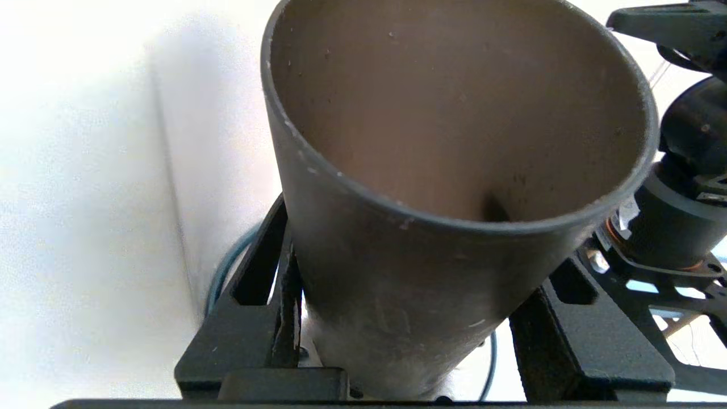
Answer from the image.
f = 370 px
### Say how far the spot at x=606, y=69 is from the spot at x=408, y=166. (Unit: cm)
They're about 8.6 centimeters apart.

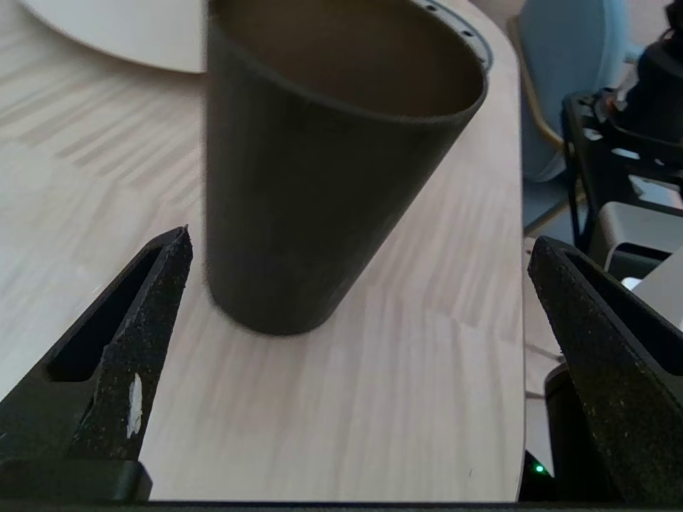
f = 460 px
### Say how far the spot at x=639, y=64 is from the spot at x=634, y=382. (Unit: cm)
They're about 50.0 centimeters apart.

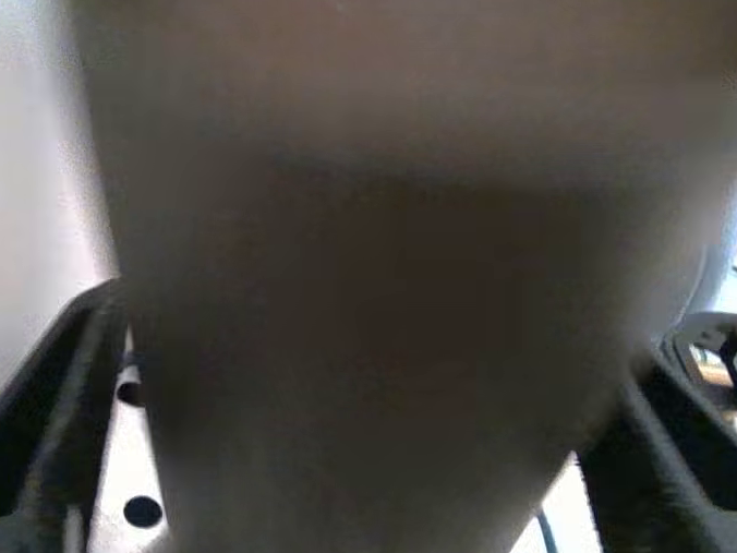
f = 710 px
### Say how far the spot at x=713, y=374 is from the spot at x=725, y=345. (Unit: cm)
They're about 2.0 centimeters apart.

